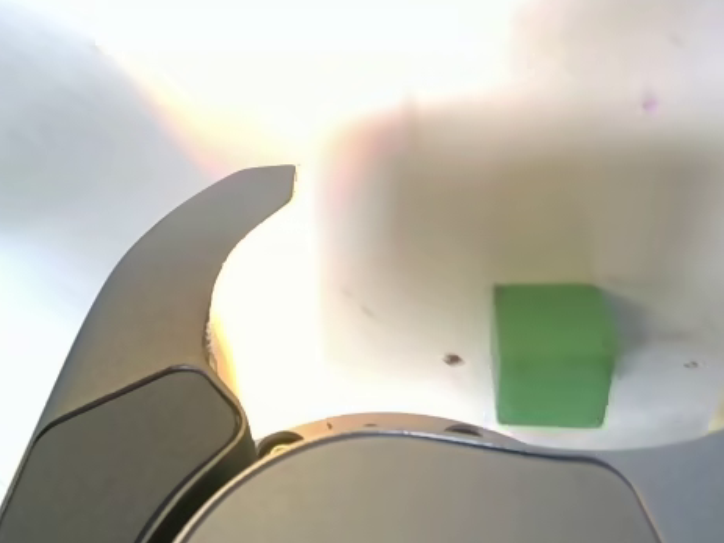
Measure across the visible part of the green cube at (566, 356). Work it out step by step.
Actual size ≈ 4.1 cm
Opposite edges: (493, 356), (616, 356)
Size in the image = 616 − 493 = 123 px
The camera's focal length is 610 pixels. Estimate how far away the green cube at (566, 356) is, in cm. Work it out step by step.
Distance = focal length × actual size ÷ size in the image = 610 × 4.1 ÷ 123 = 20.3 cm
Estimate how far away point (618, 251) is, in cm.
22.8
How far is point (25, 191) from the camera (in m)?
0.271
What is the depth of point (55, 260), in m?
0.293
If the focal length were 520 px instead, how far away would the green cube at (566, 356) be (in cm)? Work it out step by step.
Distance = focal length × actual size ÷ size in the image = 520 × 4.1 ÷ 123 = 17.3 cm
